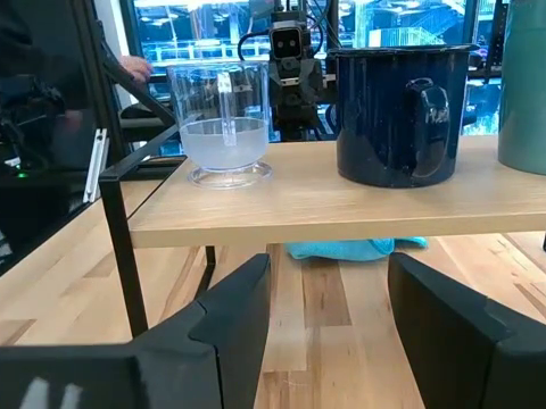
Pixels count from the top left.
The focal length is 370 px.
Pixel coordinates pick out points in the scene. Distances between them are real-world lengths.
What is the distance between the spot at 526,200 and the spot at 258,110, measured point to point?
187 mm
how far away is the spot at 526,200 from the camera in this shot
217 mm
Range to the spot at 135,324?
236 mm
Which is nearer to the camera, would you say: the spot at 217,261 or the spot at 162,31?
The spot at 217,261
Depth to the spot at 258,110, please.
269 mm
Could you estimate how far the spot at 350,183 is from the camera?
264 mm
